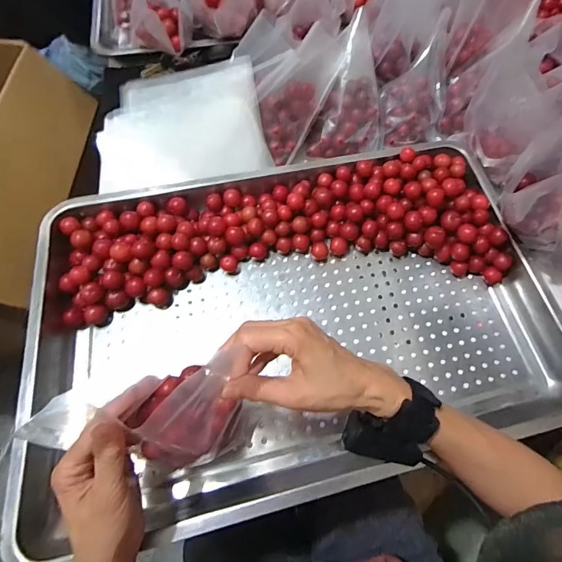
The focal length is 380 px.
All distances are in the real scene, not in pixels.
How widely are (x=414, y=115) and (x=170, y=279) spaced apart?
423 millimetres

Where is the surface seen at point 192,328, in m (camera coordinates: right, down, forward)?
(-0.106, 0.056, 0.494)

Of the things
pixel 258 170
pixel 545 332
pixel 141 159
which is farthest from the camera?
pixel 141 159

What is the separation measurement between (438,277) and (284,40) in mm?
384

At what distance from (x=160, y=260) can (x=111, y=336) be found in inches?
4.19

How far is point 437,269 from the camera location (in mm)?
501

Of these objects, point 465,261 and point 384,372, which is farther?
point 465,261

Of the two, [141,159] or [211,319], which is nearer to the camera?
[211,319]

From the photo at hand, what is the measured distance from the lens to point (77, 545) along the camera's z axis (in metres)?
0.31

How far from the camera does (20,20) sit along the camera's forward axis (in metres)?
1.16

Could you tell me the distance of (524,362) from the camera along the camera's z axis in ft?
1.45

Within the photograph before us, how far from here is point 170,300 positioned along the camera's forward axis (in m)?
0.50

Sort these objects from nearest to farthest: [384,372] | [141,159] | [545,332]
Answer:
[384,372] → [545,332] → [141,159]

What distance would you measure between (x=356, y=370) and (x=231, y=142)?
378 millimetres

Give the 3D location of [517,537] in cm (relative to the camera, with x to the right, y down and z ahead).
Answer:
(19.0, 20.3, 30.4)

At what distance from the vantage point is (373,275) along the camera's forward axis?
0.50 meters

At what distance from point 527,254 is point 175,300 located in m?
0.48

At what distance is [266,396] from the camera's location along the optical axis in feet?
1.02

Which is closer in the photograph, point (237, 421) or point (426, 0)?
point (237, 421)

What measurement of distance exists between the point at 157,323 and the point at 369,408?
0.29 m

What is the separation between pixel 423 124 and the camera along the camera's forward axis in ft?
1.79

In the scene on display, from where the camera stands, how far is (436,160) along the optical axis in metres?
0.51

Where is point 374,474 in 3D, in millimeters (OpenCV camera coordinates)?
(91, 183, 375)
